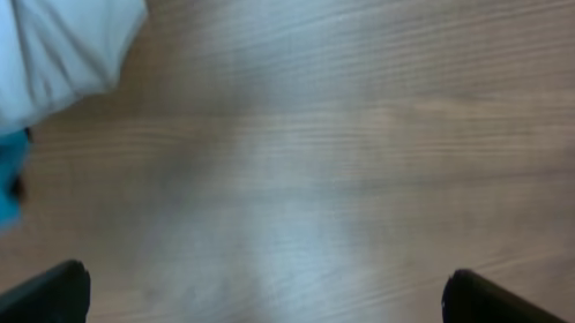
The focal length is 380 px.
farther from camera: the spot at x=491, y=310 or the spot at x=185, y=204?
the spot at x=185, y=204
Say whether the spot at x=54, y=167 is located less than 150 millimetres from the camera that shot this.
no
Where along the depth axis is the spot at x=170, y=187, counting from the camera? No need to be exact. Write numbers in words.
three hundred fifteen millimetres
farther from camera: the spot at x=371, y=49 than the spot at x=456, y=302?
yes
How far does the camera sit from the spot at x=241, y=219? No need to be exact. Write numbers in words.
three hundred thirty-seven millimetres
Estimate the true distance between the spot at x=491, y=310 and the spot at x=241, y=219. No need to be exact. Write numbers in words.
two hundred seventy-two millimetres
